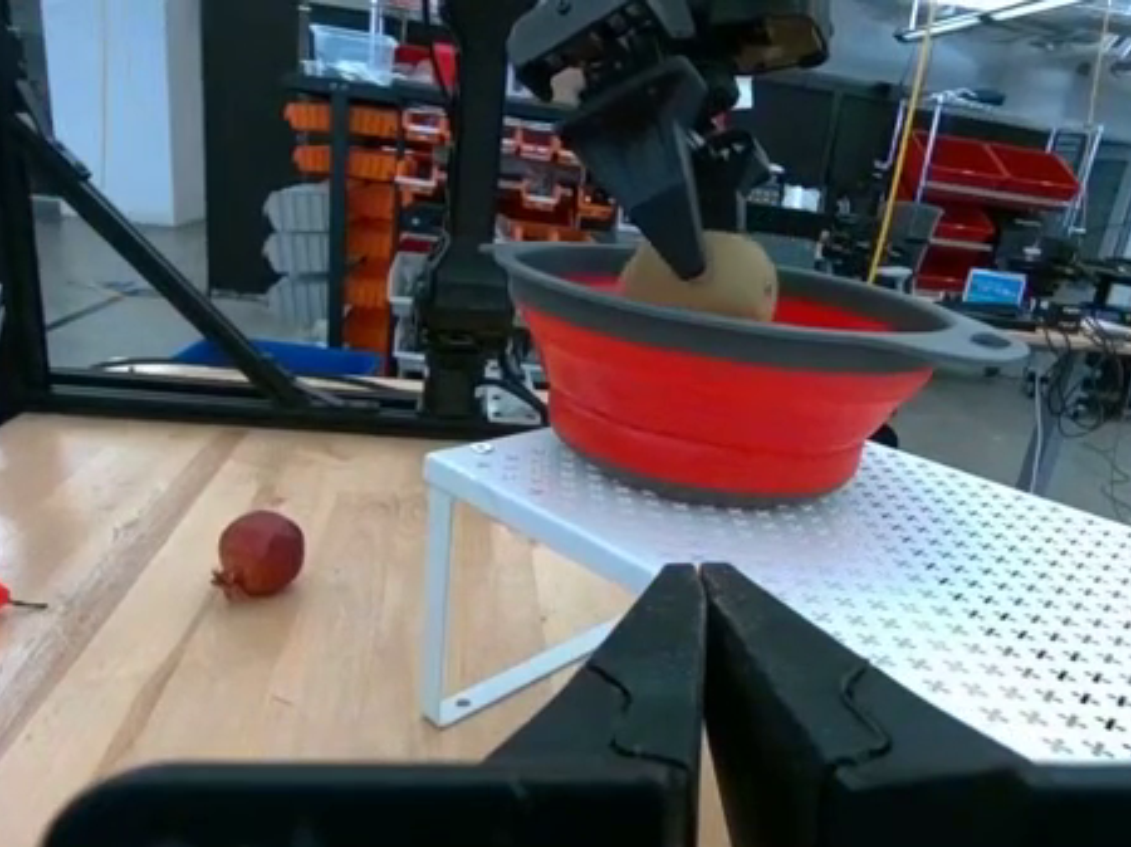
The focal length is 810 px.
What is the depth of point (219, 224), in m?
4.025
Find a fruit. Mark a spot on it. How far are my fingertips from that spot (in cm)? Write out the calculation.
Where the fingertips would meet: pixel (693, 594), depth ≈ 10.9 cm
Fruit: pixel (262, 539), depth ≈ 46.0 cm
Ahead = object depth − fingertip depth = 46.0 − 10.9 = 35.1 cm
Right of the fingertips ≈ -21.1 cm
Down from the fingertips ≈ 2.9 cm
Straight-line distance = √(ahead² + right² + down²) = √(35.1² + (-21.1)² + 2.9²) = 41.1 cm
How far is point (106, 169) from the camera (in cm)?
474.2
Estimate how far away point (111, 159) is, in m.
4.722
